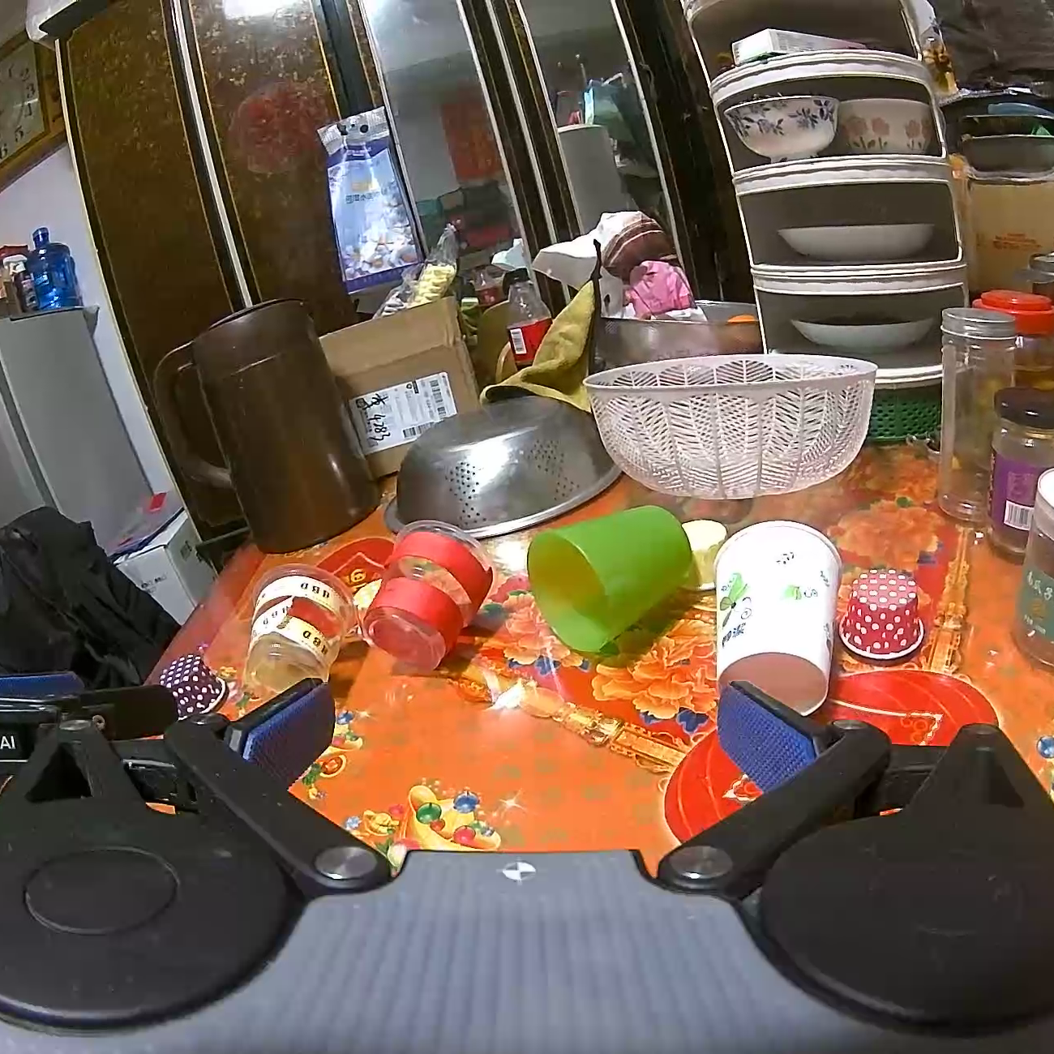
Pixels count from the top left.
In real life, the green cup near (600, 572) is about nine centimetres long.
The green cup near (600, 572) measures six centimetres across.
The nearer to the camera, of the steel colander near (505, 466) and the green cup near (600, 572), is the green cup.
Measured point to point, the steel colander near (505, 466) and the green cup near (600, 572) are twenty-four centimetres apart.
The depth of the dark jug near (298, 470) is fifty-eight centimetres.
The distance separating the dark jug near (298, 470) and the paper cup near (776, 572) is roughly forty-eight centimetres.
